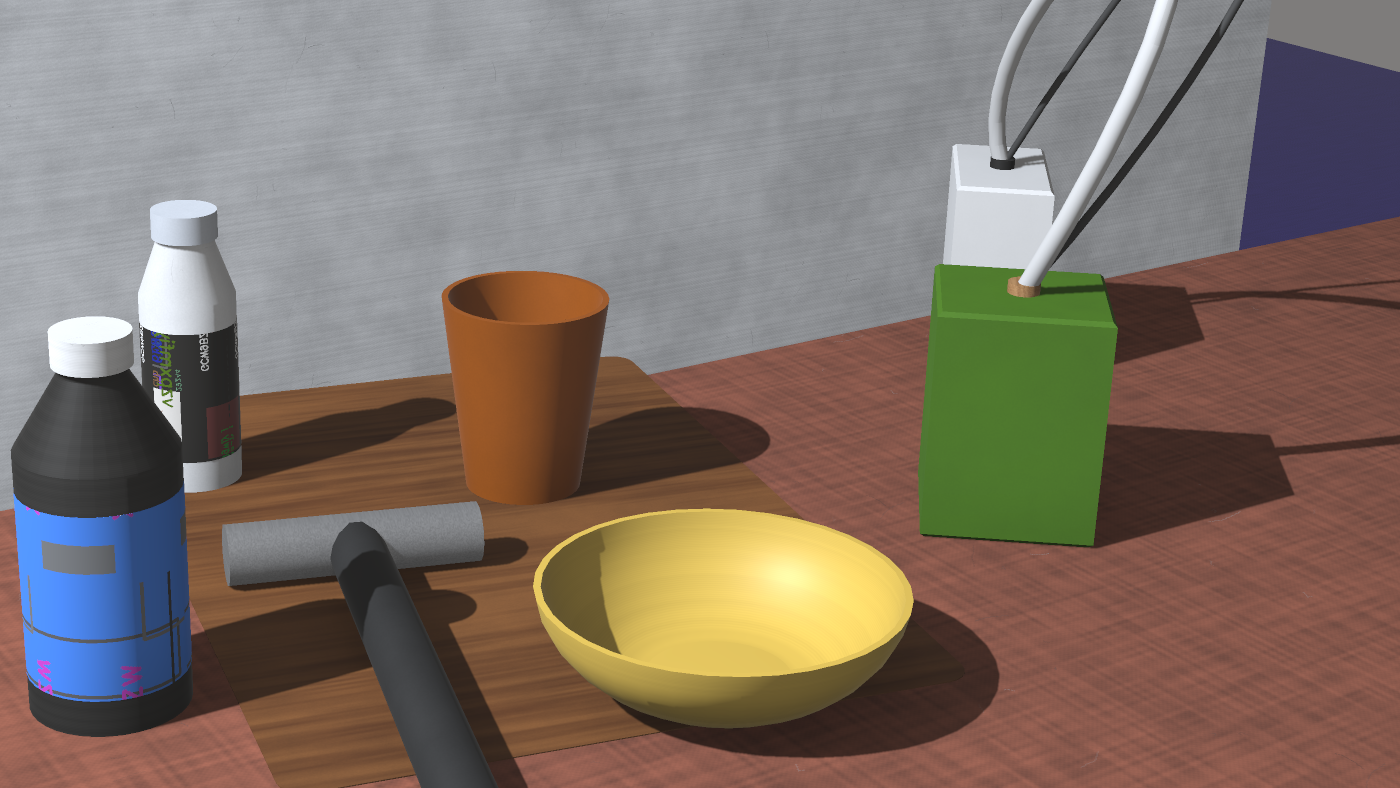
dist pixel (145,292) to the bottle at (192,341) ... 3.1 centimeters
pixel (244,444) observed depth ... 112.9 centimeters
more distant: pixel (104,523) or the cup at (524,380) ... the cup at (524,380)
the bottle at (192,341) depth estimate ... 104.6 centimeters
